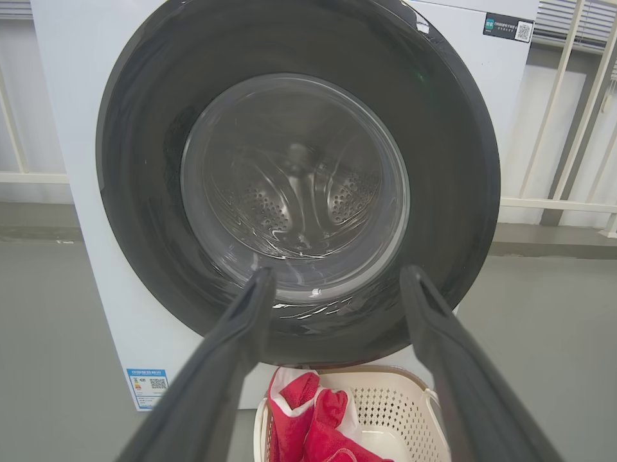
measured depth of the point at [564, 247] - 130.6 centimeters
depth at the point at [461, 140] - 32.1 centimeters
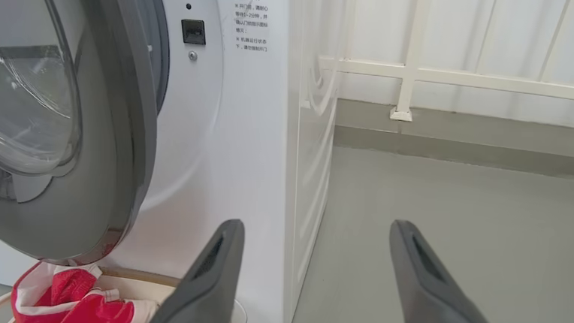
measured depth of the point at [161, 67] - 37.0 centimeters
depth at the point at [487, 204] - 89.3 centimeters
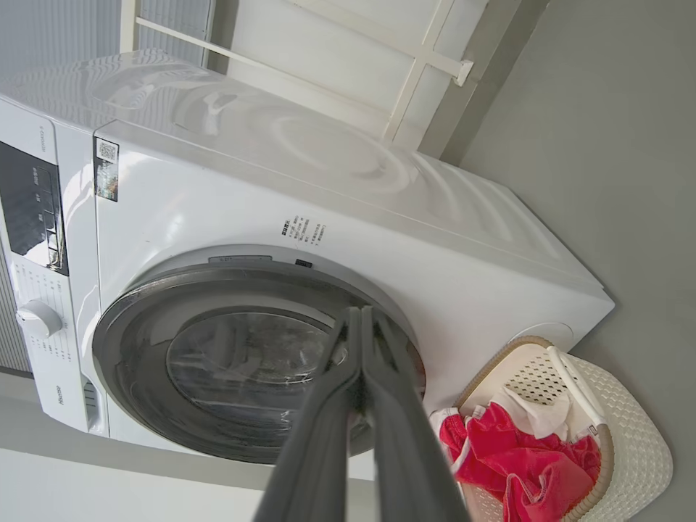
measured depth of the point at [560, 85] - 74.8 centimeters
depth at the point at [67, 335] - 50.7 centimeters
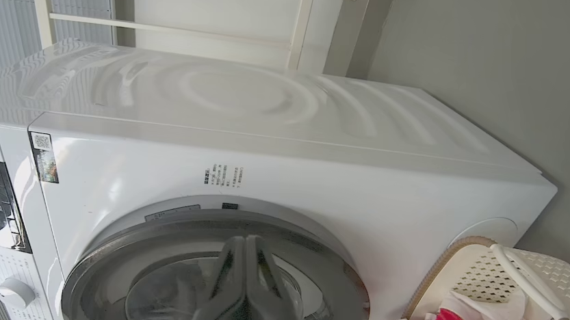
measured depth of the point at [437, 248] - 50.3 centimeters
depth at the point at [532, 280] - 39.0 centimeters
